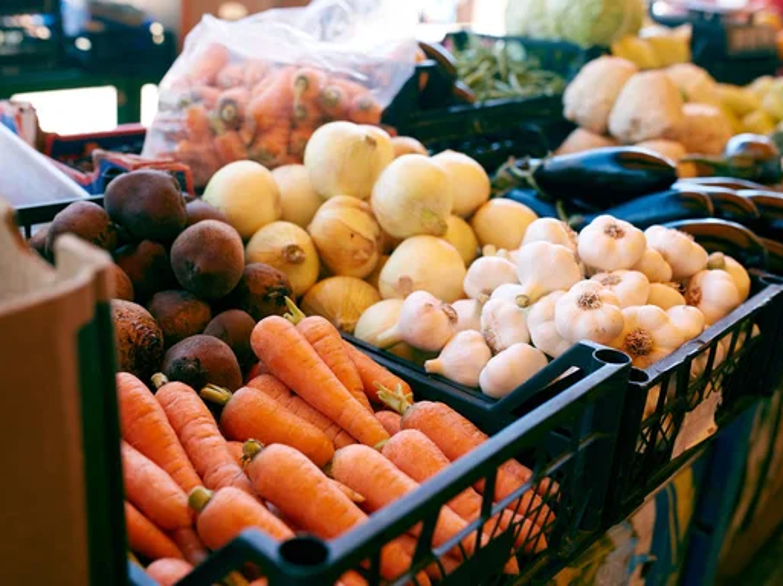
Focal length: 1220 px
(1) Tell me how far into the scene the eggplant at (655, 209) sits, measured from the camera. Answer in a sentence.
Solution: That's 161 centimeters.
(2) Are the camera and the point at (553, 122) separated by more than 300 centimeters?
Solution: No.
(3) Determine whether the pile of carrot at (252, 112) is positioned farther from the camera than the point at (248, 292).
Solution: Yes.
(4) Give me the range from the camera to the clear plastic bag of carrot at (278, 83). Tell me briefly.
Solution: Around 169 centimeters.
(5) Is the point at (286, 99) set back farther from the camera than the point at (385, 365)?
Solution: Yes.
